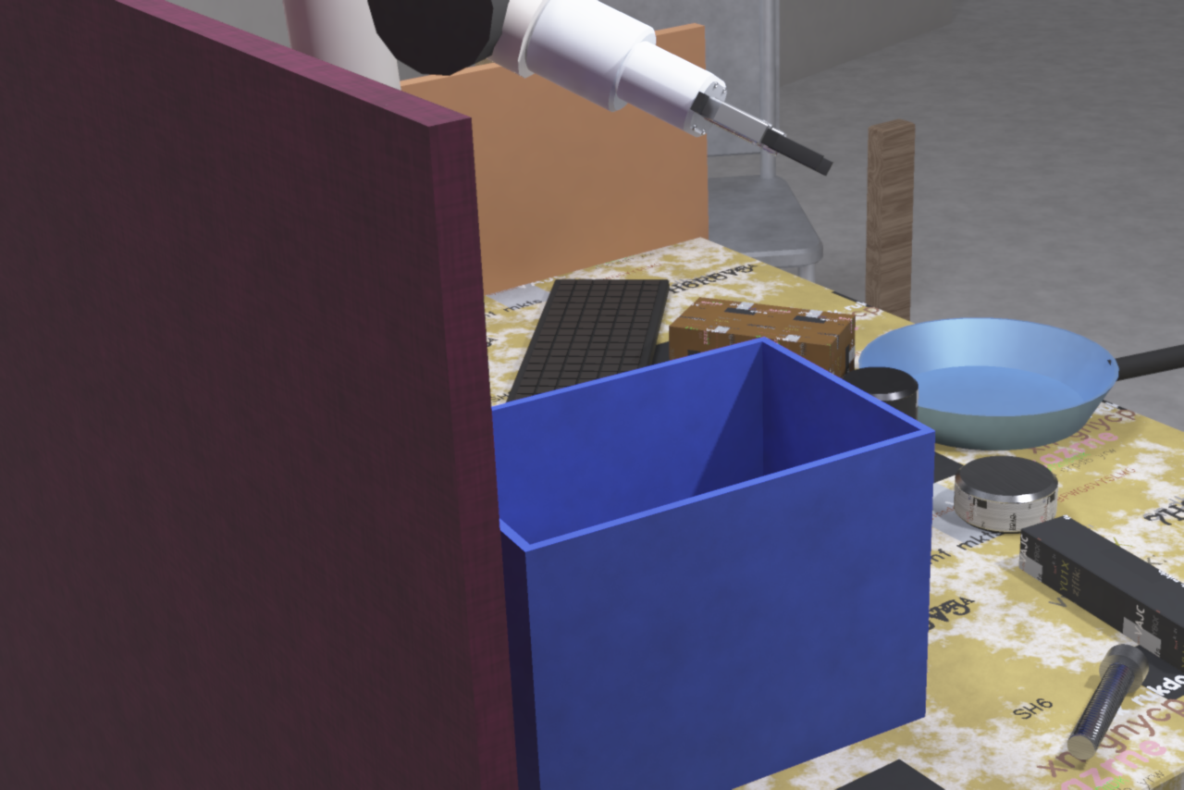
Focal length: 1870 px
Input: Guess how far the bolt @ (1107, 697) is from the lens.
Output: Roughly 1.28 m from the viewpoint.
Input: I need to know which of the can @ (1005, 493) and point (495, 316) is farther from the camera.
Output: Point (495, 316), it's more distant.
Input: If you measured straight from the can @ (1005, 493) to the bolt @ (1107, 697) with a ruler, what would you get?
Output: roughly 0.29 m
